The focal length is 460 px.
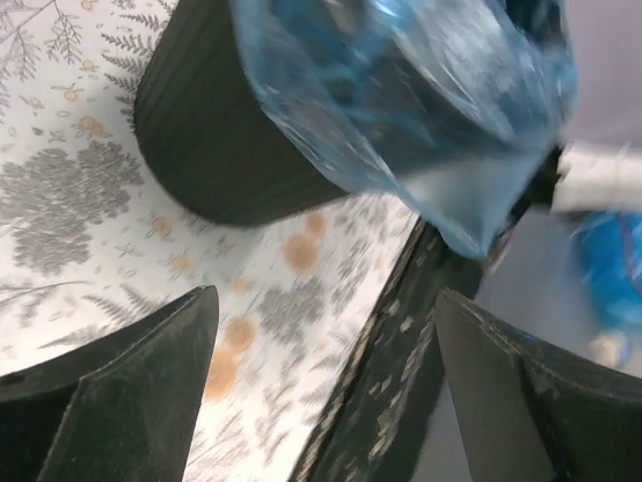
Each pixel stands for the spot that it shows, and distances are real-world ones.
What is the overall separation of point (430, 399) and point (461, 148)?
406 mm

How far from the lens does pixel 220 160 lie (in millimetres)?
312

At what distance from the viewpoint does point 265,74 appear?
0.666 ft

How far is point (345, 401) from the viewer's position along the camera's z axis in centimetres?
47.2

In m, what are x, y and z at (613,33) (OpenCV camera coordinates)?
(0.474, -0.337, 0.719)

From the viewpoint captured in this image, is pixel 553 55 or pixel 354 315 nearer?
pixel 553 55

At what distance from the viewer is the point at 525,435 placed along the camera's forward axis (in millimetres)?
80

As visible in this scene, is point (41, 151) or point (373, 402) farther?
point (373, 402)

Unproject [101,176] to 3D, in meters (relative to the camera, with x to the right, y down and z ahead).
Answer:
(-0.174, -0.051, 0.362)

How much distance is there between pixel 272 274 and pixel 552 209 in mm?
370

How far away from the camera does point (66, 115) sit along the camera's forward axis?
0.36 metres

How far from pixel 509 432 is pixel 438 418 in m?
0.50

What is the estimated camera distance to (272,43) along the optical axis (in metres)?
0.20

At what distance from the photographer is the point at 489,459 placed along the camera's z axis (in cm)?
9.8

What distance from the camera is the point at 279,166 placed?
286 mm

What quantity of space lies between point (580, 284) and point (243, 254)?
729 mm

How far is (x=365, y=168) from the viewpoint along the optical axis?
0.21 m

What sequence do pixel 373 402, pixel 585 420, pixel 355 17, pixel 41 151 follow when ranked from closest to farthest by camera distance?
pixel 585 420 < pixel 355 17 < pixel 41 151 < pixel 373 402

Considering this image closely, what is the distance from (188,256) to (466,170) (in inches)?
9.99

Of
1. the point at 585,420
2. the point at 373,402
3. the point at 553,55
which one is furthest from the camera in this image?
the point at 373,402

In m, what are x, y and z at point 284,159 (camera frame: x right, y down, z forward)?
(-0.022, -0.050, 0.278)

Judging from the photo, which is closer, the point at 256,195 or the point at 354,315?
the point at 256,195

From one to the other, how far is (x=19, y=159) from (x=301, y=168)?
8.38 inches
